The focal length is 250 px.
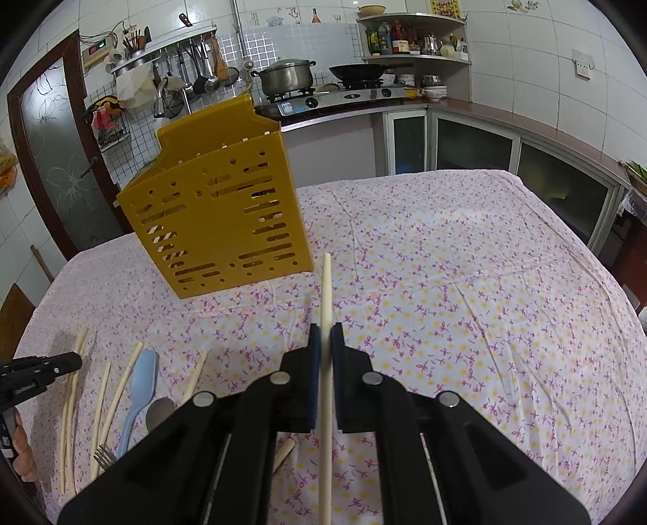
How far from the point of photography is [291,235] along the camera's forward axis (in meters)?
0.210

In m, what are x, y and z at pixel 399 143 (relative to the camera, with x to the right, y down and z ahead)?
(0.390, -0.632, 1.140)

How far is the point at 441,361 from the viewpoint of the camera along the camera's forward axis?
5.71 inches

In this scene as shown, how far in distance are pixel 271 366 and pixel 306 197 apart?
0.796 feet

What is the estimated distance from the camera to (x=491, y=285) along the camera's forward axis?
180 millimetres

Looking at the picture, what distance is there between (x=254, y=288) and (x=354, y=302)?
0.313 feet

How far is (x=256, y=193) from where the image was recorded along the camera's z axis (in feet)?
0.598

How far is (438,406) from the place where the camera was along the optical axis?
0.062m

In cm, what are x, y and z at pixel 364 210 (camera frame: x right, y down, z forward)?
(4.8, -6.5, 29.2)

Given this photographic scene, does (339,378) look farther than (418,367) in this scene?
No

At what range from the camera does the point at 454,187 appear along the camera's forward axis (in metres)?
0.311

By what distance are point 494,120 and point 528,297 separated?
1078 mm

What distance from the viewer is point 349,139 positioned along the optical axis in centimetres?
106.7

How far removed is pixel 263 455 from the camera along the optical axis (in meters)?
0.046

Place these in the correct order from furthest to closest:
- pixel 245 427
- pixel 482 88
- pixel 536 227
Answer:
pixel 482 88 → pixel 536 227 → pixel 245 427

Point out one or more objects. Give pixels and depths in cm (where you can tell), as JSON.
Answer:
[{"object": "brown door", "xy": [49, 161]}, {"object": "pale wooden chopstick", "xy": [326, 282]}, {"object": "counter", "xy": [505, 117]}, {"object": "slotted mustard-yellow plastic utensil holder", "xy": [218, 210], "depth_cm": 18.2}, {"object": "table", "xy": [464, 282], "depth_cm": 18.8}, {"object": "gas stove", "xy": [335, 94], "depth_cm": 91.2}]

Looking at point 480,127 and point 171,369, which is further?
point 480,127

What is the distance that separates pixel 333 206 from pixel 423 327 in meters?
0.196
